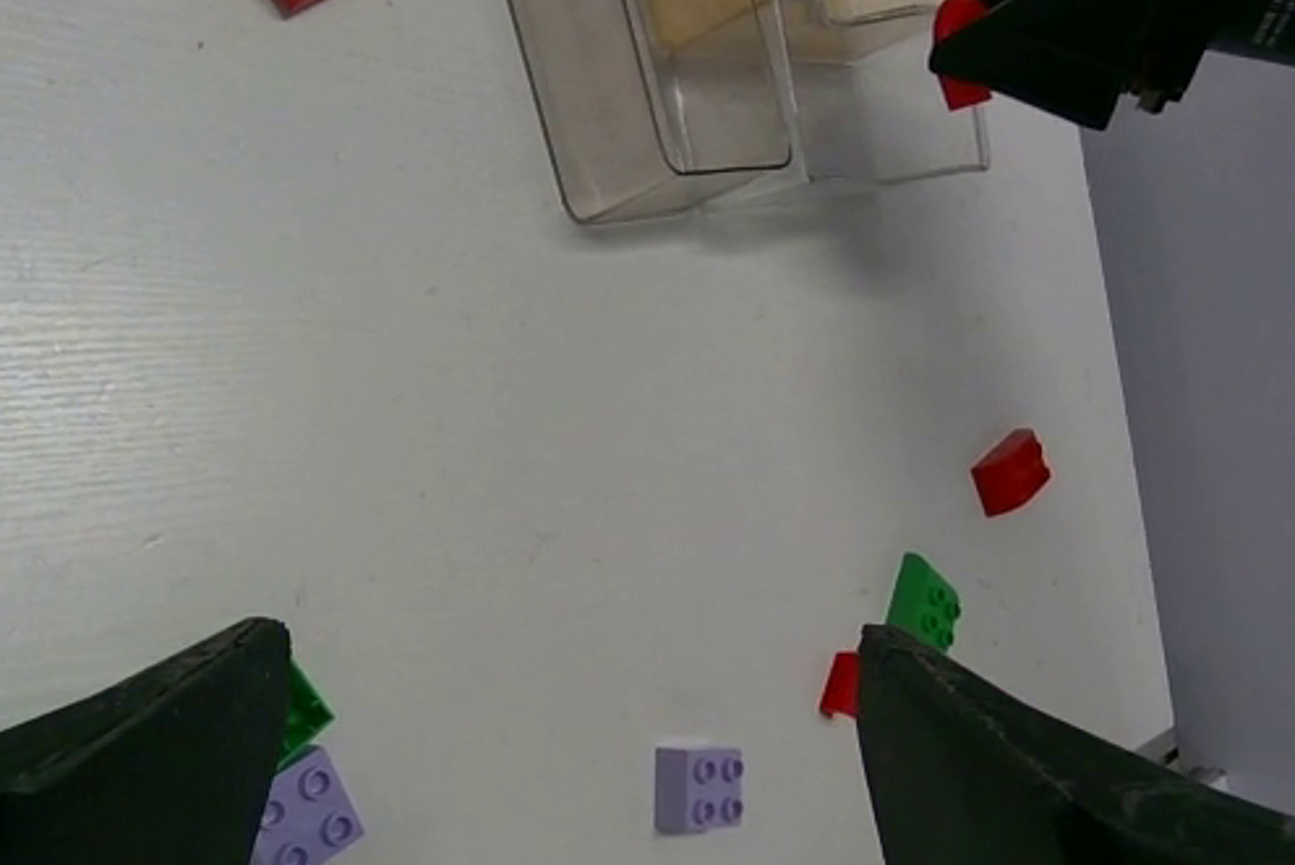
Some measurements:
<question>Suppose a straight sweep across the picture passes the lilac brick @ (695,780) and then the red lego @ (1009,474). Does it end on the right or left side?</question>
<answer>Right</answer>
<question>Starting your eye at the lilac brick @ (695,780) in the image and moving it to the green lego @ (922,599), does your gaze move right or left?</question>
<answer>Right</answer>
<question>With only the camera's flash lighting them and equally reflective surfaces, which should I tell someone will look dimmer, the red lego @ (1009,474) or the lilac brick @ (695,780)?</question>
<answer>The red lego</answer>
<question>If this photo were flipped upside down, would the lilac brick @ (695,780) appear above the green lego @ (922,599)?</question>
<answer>Yes</answer>
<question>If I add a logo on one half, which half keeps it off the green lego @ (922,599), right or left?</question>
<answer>Left</answer>
